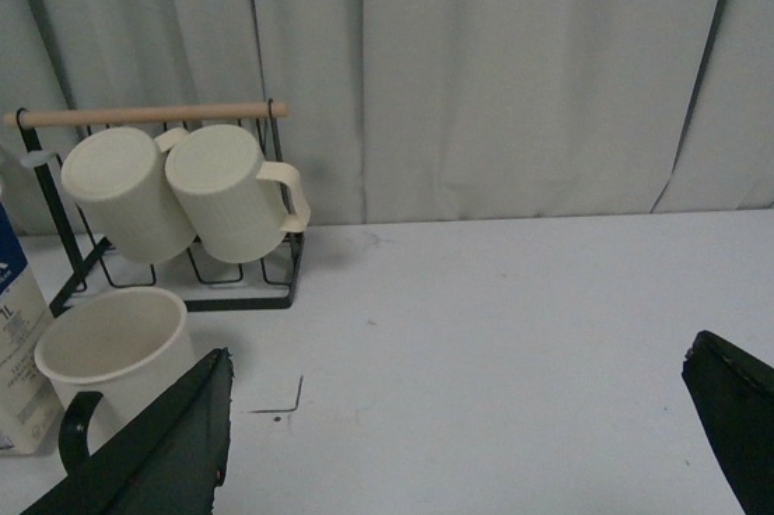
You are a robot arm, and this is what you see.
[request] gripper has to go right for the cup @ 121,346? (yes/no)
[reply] No.
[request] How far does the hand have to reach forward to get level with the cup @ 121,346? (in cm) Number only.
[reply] 24
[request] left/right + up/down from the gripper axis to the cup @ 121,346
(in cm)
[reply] left: 21; down: 21
